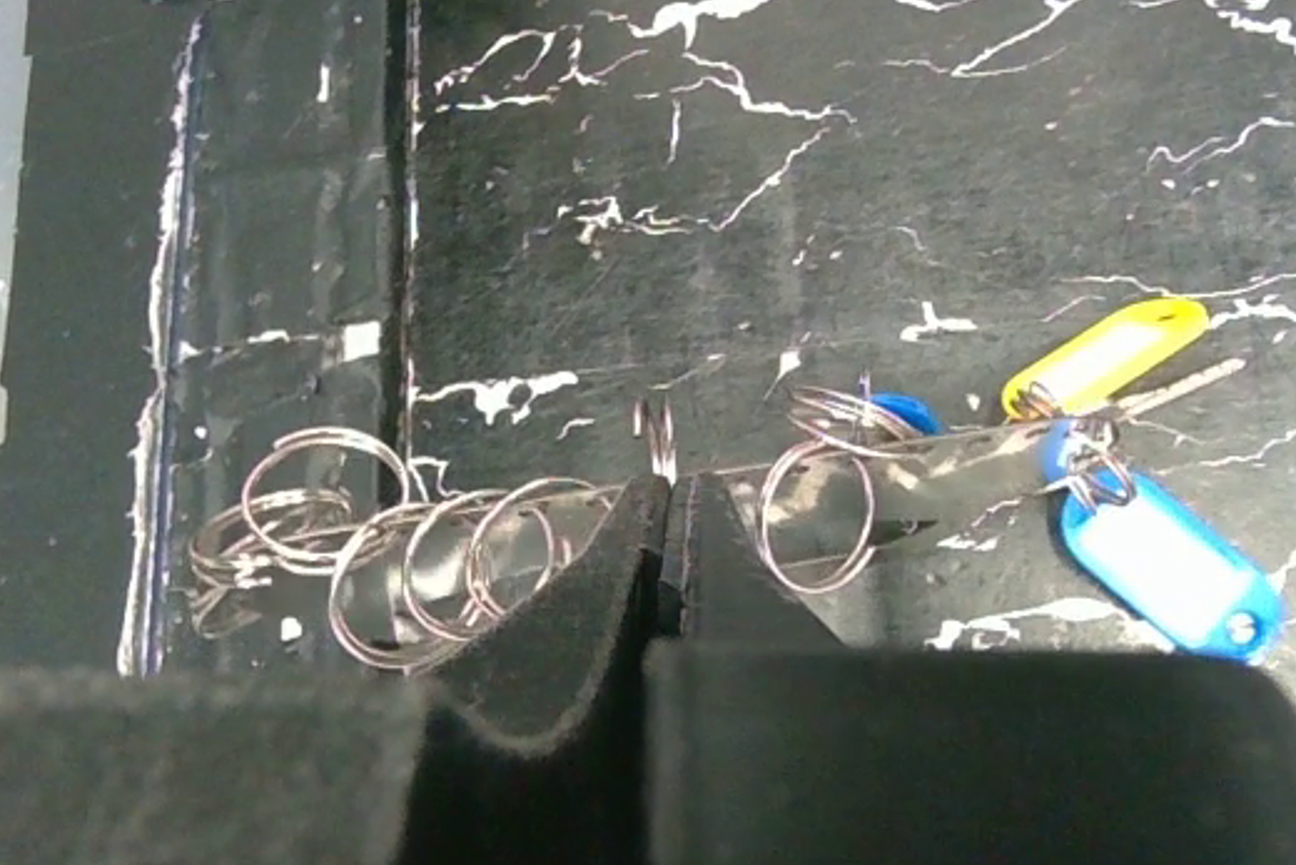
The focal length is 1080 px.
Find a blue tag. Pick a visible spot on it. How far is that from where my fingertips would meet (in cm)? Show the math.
Where the fingertips would meet: at (672, 495), depth ≈ 14.9 cm
Blue tag: at (1150, 549), depth ≈ 21.6 cm
Forward = object depth − fingertip depth = 21.6 − 14.9 = 6.7 cm
Right of the fingertips ≈ 9.2 cm
Down from the fingertips ≈ 1.9 cm
Straight-line distance = √(forward² + right² + down²) = √(6.7² + 9.2² + 1.9²) = 11.5 cm
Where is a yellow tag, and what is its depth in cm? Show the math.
Position in the image: (1157, 325)
Opposite edges: (1015, 417), (1196, 302)
Apparent span = √((1196 − 1015)² + (417 − 302)²) = 214 px
Real span ≈ 4.6 cm
Distance = focal length × real span ÷ apparent span = 1080 × 4.6 ÷ 214 = 23.2 cm
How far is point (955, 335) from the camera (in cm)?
24.4
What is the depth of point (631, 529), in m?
0.118
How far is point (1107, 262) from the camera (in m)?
0.241
